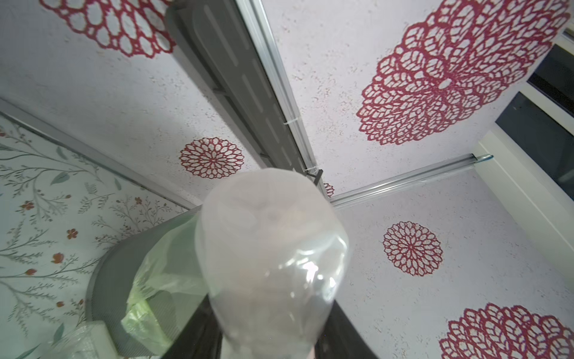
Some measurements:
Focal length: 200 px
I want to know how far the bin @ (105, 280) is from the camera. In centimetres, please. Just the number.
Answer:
34.0
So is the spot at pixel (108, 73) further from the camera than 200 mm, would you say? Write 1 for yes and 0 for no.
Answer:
1
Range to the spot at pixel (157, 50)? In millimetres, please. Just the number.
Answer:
321
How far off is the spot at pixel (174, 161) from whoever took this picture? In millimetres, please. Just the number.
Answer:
537
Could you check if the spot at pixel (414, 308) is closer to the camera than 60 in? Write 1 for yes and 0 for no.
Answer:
1
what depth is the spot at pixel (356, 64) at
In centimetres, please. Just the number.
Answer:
37.9
